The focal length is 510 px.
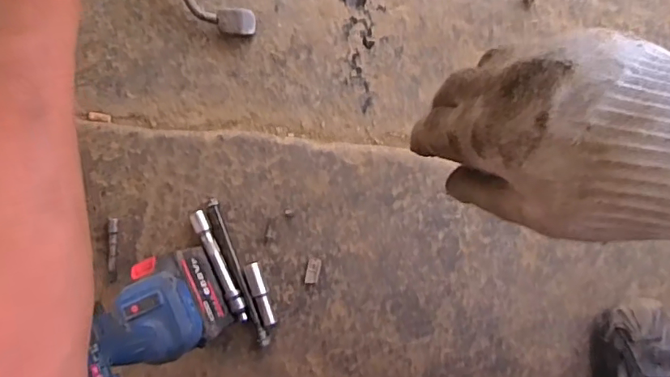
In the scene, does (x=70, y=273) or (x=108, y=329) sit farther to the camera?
(x=108, y=329)

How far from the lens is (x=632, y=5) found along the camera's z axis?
1.995 feet

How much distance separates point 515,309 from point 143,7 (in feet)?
2.049

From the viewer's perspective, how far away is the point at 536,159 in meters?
0.217

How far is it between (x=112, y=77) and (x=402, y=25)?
15.77 inches

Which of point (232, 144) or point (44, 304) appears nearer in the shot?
point (44, 304)

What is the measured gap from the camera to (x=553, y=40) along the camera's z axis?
245 millimetres

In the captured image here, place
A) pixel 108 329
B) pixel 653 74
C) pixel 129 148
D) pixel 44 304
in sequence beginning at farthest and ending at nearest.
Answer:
pixel 129 148
pixel 108 329
pixel 44 304
pixel 653 74

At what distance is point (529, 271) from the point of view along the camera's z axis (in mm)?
601

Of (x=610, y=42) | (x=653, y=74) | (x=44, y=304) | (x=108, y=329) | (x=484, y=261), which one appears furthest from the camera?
(x=484, y=261)

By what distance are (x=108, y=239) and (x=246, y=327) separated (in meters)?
0.213

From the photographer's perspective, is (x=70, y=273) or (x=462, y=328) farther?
(x=462, y=328)

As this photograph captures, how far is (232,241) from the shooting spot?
0.650 meters

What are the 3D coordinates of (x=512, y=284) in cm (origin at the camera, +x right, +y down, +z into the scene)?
(21.0, 11.4, 60.2)

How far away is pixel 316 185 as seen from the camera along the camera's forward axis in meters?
0.641

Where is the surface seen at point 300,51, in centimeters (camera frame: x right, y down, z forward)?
(-4.4, -18.0, 66.8)

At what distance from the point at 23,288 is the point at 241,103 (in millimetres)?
449

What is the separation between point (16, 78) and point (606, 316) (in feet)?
1.973

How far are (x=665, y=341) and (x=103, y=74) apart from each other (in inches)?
30.23

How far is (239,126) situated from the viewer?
680mm

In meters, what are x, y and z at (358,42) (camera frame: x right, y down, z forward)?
(0.030, -0.188, 0.655)

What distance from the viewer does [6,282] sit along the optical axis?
260mm

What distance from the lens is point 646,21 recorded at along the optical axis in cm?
60.4
